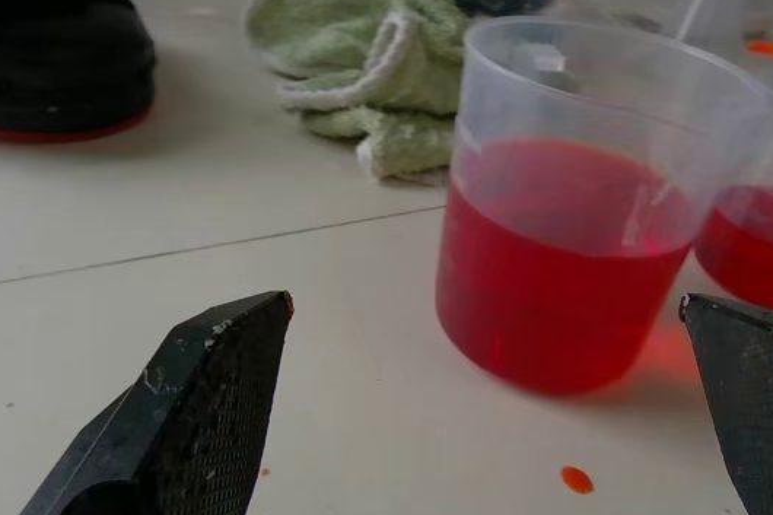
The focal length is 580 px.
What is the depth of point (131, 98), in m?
0.340
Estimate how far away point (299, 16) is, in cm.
44.7
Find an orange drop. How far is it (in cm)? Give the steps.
Position in the image: (575, 477)
Opposite edges: (564, 467), (589, 493)
Size in the image = sqrt((589 - 564)^2 + (493 - 467)^2) = 36 px
True size: about 1.1 cm
Depth = focal length * true size / size in the image = 580 * 1.1 / 36 = 17.7 cm
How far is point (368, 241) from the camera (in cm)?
27.5
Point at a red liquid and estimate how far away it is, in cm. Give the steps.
Position in the image: (553, 288)
Opposite edges: (444, 229), (661, 302)
Size in the image = sqrt((661 - 444)^2 + (302 - 229)^2) = 229 px
True size: about 7.8 cm
Depth = focal length * true size / size in the image = 580 * 7.8 / 229 = 19.8 cm
